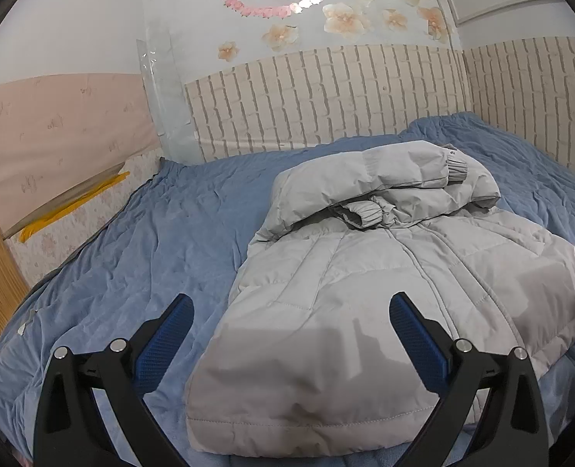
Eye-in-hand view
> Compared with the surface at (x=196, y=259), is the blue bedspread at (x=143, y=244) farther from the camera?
yes
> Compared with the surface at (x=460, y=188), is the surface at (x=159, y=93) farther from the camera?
yes
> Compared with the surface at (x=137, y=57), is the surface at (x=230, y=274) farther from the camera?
no
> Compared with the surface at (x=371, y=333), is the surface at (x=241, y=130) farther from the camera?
yes
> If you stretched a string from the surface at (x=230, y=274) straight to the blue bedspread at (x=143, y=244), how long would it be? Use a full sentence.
Measured in 3D, the distance from the surface at (x=230, y=274) to the blue bedspread at (x=143, y=244) is 35.3 cm.
